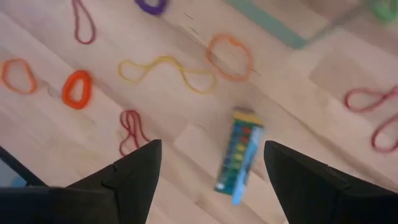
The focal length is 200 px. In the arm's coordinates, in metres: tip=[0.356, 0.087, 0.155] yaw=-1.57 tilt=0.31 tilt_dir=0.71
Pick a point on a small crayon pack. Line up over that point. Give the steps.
Small crayon pack: at (239, 155)
Going straight down, the gripper lands at: (231, 112)
Gap right in the image ~ 0.013 m
Gap up in the image ~ -0.029 m
Image right, in the arm's axes = (cos(yaw), sin(yaw)) = (cos(-1.57), sin(-1.57)) = (0.001, -1.000)
Image up, in the arm's axes = (-sin(yaw), cos(yaw)) = (1.000, 0.001)
Move = gap right * image right + gap up * image up = 0.013 * (0.001, -1.000) + (-0.029) * (1.000, 0.001) = (-0.029, -0.013) m
Target = tip + move = (0.356, 0.087) + (-0.029, -0.013) = (0.327, 0.074) m
Length of the move = sqrt((-0.029)**2 + (-0.013)**2) = 0.032 m
Lined up to begin with (within 0.02 m)? 0.032 >= 0.02, so no
